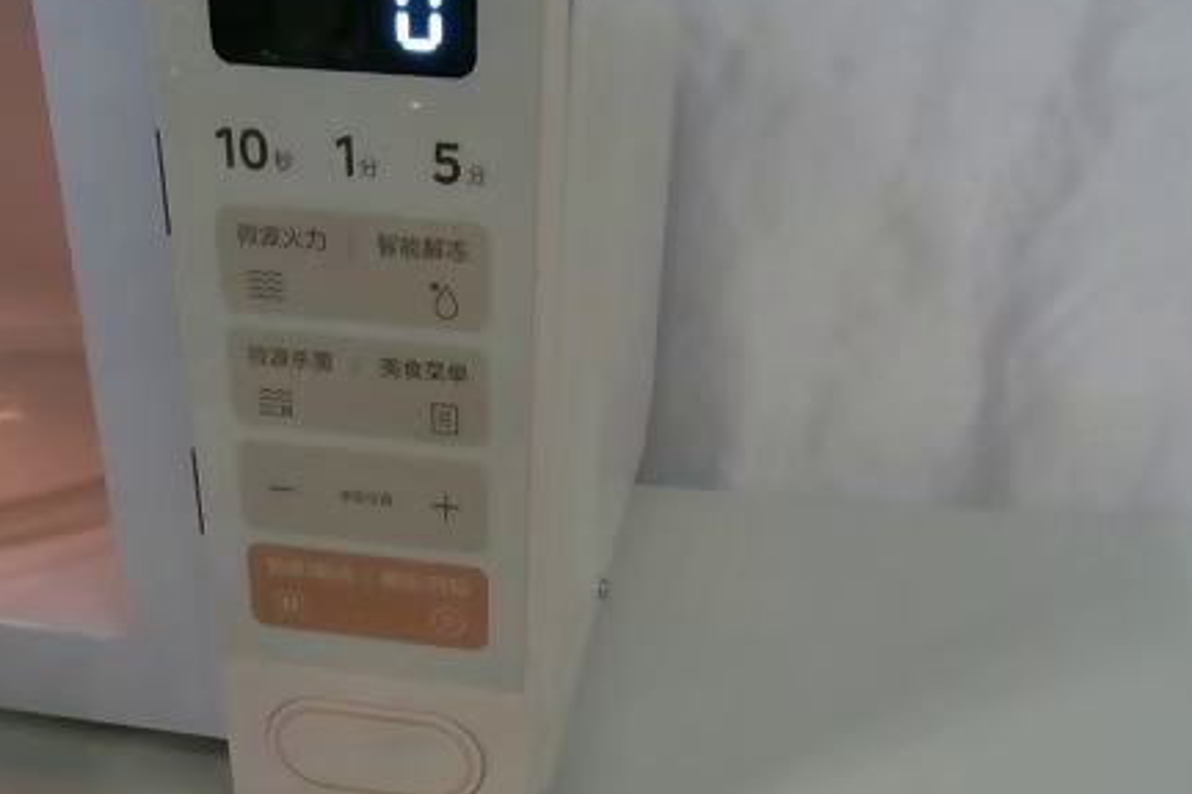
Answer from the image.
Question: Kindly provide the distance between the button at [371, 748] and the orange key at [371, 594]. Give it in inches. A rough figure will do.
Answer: 2 in

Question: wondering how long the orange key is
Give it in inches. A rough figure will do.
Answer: 2 in

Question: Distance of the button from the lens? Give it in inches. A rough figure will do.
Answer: 11 in

